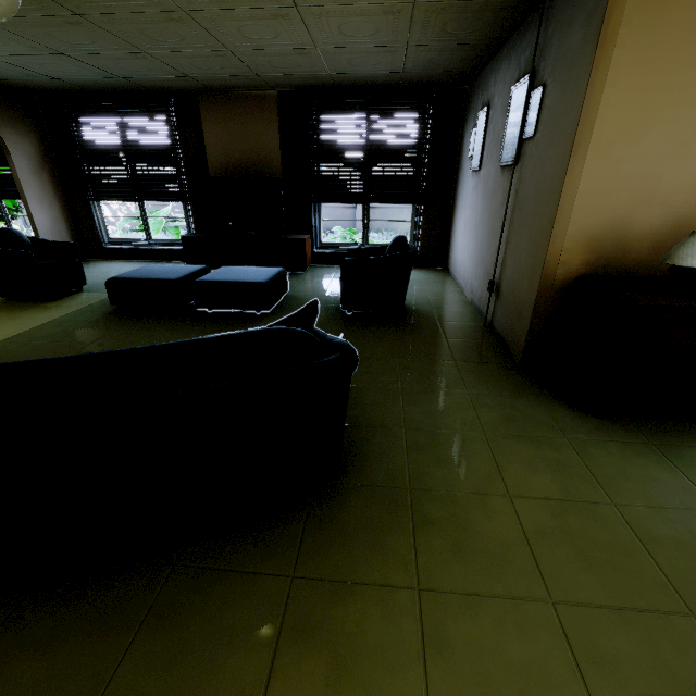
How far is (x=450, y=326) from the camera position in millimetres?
3883

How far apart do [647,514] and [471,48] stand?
467cm

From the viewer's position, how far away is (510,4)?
2.93m

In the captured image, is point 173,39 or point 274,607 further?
point 173,39

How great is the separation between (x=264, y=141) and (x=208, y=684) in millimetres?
6688

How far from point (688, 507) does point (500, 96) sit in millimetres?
4124

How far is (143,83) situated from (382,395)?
241 inches

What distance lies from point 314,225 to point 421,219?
1.95 meters

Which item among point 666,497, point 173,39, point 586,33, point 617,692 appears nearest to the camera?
point 617,692

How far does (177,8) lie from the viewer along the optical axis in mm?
3014

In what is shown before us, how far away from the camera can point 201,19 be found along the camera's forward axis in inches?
126

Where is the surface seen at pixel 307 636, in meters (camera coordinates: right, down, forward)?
(-0.14, 1.01, 1.22)

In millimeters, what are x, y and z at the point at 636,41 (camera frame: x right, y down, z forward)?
(1706, -1809, 2057)

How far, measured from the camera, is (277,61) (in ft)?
14.1

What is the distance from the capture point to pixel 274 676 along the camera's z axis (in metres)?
1.12

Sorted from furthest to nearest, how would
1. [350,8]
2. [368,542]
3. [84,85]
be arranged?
[84,85] > [350,8] > [368,542]

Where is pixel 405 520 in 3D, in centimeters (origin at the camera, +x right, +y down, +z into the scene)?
(27, 81, 164)

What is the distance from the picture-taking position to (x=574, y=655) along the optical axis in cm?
117

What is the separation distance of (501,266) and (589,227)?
3.49ft

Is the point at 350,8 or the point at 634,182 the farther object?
the point at 350,8

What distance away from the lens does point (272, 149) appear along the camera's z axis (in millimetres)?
5934

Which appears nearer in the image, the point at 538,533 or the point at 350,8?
the point at 538,533

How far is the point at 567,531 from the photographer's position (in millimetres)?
1593
